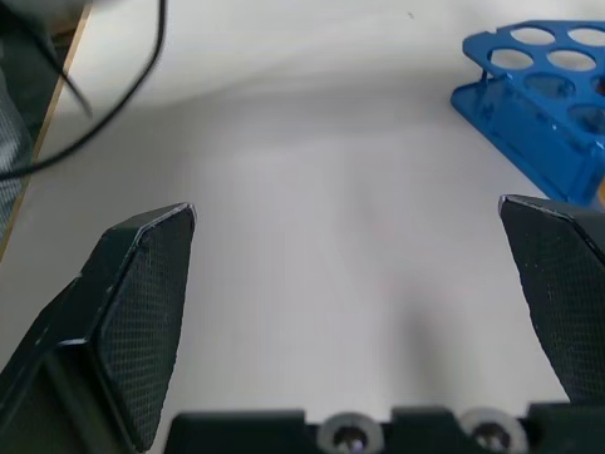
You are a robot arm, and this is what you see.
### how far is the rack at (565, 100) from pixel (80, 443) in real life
~27.8 centimetres

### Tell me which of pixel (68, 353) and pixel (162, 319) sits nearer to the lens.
pixel (68, 353)

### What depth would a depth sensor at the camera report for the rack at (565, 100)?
~26.3 centimetres

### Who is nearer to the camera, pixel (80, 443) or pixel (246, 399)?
pixel (80, 443)

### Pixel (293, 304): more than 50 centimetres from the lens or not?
no

